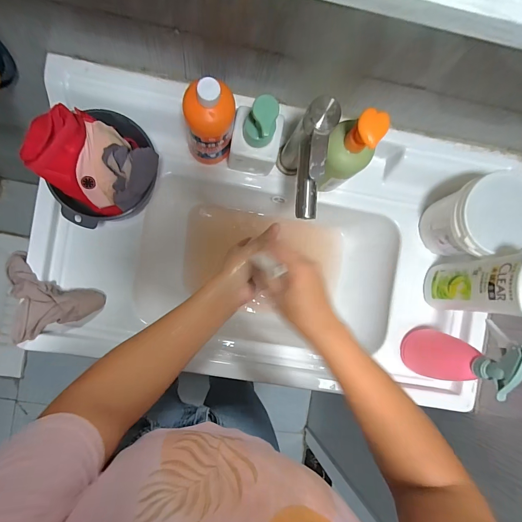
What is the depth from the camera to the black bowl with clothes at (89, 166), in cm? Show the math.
Edge pixels: (51, 107), (134, 213)
Actual span across the line of sight ≈ 19.8 cm
Apparent span = √((134 − 51)² + (213 − 107)²) = 135 px
Focal length ≈ 310 px
Depth = focal length × actual span ÷ apparent span = 310 × 19.8 ÷ 135 = 45.5 cm
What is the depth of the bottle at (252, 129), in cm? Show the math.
Edge pixels: (265, 94), (250, 173)
Actual span across the line of sight ≈ 12.1 cm
Apparent span = √((265 − 250)² + (173 − 94)²) = 80 px
Depth = focal length × actual span ÷ apparent span = 310 × 12.1 ÷ 80 = 46.9 cm
